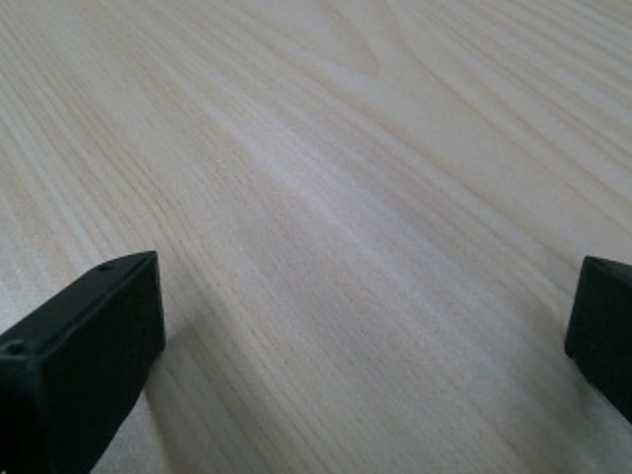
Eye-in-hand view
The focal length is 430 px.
**Question:** If I'm looking through this camera, how far away is the spot at (x=164, y=399)? Reply in plain English.
**Answer:** The camera sees the spot at (x=164, y=399) at a depth of 93 mm.

**Question:** i need the depth for the spot at (x=471, y=445)
Reply in plain English.
**Answer:** Looking through the camera, the spot at (x=471, y=445) is about 88 mm away.

**Question:** What distance separates the spot at (x=471, y=445) from the spot at (x=216, y=32)? Reply in plain English.
**Answer:** The estimated distance from the spot at (x=216, y=32) to the spot at (x=471, y=445) is 144 mm.

**Question:** Is it the case that the spot at (x=392, y=50) lies farther from the camera than the spot at (x=623, y=348)? (Y/N)
**Answer:** Y.

